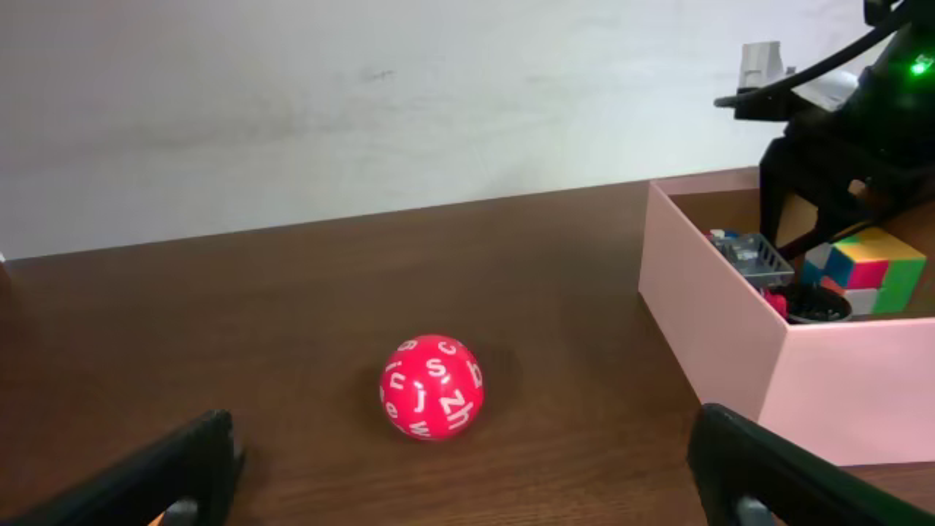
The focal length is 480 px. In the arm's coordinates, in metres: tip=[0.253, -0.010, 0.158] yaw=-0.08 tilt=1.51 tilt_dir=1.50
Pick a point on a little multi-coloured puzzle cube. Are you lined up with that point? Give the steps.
Little multi-coloured puzzle cube: pixel (868, 268)
Spot straight below the gripper: below the image
Gap right in the image: about 0.280 m
Gap up in the image: about 0.230 m
Image right, in the arm's axes = (cos(yaw), sin(yaw)) = (cos(-0.08), sin(-0.08)) = (0.997, -0.080)
Image up, in the arm's axes = (-sin(yaw), cos(yaw)) = (0.080, 0.997)
Move = gap right * image right + gap up * image up = 0.280 * (0.997, -0.080) + 0.230 * (0.080, 0.997) = (0.298, 0.207) m
New position = tip + move = (0.253, -0.010) + (0.298, 0.207) = (0.551, 0.197) m
Length of the move = sqrt(0.298^2 + 0.207^2) = 0.363 m
Lined up (within 0.02 m)? 0.363 >= 0.02, so no
